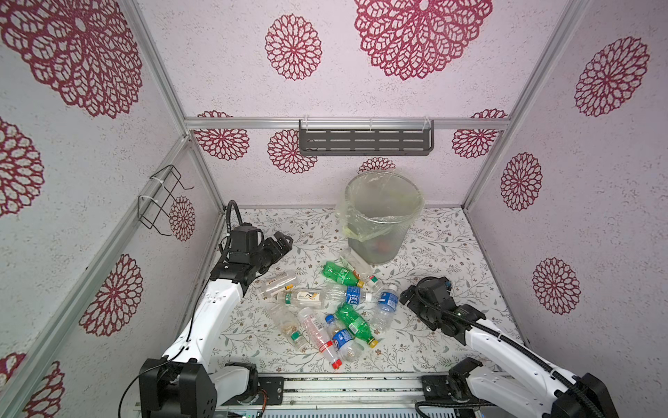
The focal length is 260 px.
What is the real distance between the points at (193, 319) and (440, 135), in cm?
101.5
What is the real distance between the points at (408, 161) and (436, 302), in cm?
66.2
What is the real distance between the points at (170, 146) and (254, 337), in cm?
71.4
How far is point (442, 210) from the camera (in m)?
1.229
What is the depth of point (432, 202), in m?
1.272
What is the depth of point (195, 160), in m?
1.040
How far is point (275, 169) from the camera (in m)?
1.118
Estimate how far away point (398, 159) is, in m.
1.097
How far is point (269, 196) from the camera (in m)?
1.230
